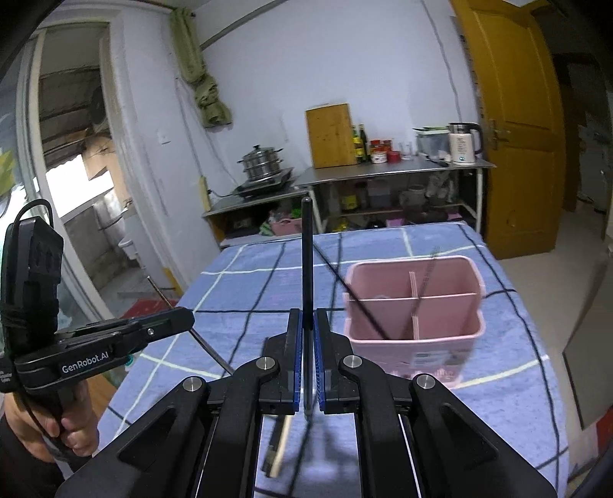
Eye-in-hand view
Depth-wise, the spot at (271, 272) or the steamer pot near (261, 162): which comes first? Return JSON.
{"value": "spot at (271, 272)"}
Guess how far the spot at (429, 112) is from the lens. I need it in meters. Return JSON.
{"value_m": 1.22}
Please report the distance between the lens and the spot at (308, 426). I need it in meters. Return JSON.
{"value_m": 0.24}
